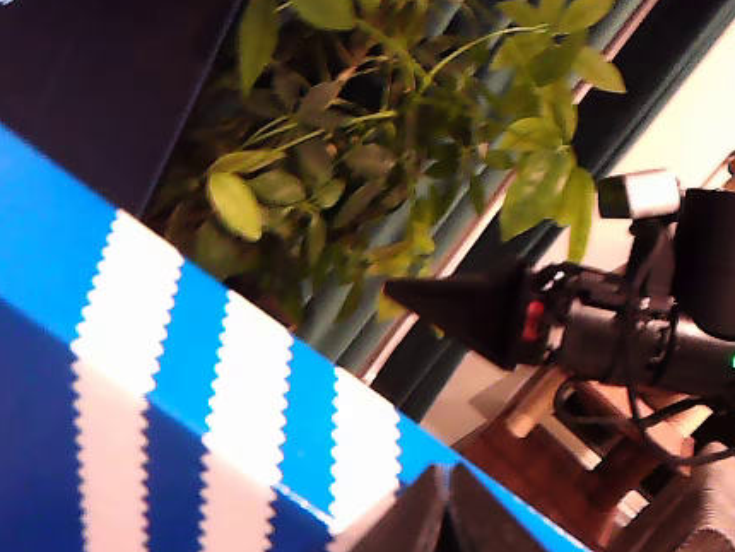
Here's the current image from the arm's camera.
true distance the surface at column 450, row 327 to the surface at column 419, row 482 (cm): 31.2
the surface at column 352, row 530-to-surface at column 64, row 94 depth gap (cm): 32.3
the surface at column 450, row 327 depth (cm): 42.9
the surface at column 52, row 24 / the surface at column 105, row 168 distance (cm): 9.7
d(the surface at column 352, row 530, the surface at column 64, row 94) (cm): 38.3
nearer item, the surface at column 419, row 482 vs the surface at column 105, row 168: surface at column 419, row 482
